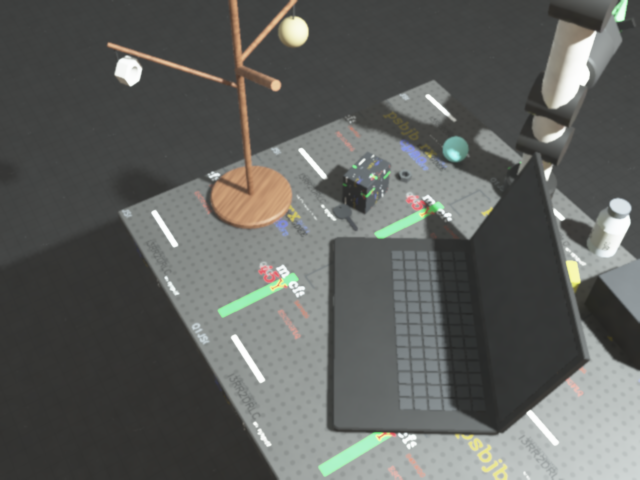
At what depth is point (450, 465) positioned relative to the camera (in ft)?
3.03

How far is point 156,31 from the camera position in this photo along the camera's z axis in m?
2.92

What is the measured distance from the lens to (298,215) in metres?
1.18

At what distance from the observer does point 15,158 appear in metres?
2.46

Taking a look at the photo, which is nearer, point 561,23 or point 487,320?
point 561,23

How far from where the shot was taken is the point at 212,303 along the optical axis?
1075mm

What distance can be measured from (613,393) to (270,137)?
1737 mm

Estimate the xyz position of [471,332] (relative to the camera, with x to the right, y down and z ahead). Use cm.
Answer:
(21.2, 13.0, 103.1)

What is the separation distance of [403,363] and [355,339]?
2.93 inches

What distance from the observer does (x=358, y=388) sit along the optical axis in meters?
0.98

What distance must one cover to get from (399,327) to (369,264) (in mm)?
118

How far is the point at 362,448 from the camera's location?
3.070 ft

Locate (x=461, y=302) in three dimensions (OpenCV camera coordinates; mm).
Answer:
(205, 90, 1065)

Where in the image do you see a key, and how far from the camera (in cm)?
(345, 214), 118.3 cm

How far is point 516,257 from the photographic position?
98.5 cm

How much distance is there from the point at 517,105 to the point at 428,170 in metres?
1.54

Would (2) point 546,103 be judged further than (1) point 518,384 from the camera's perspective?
Yes

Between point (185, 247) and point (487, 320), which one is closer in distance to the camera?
point (487, 320)

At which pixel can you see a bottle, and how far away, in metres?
[609, 228], 1.087 metres
